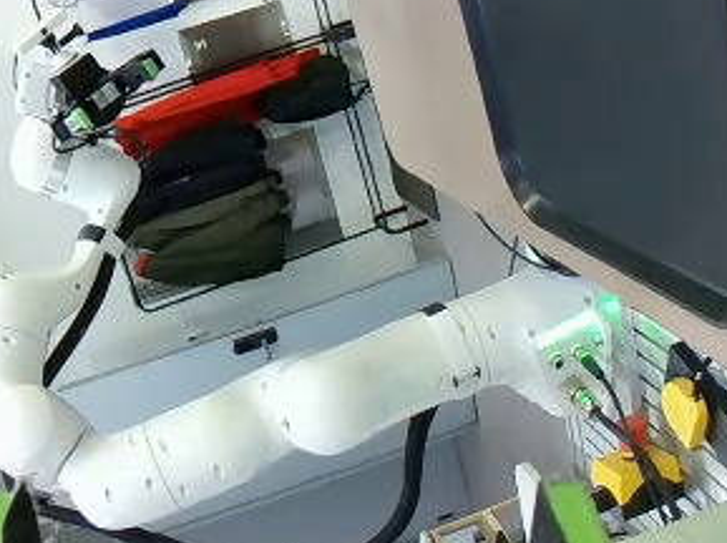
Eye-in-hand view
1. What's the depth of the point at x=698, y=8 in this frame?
approx. 46.7cm
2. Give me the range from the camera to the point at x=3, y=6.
approx. 410.4cm
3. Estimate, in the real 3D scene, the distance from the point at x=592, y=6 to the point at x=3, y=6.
approx. 415.4cm
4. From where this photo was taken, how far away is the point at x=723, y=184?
approx. 51.3cm
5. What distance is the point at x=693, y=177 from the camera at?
approx. 54.7cm
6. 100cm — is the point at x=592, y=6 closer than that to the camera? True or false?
true
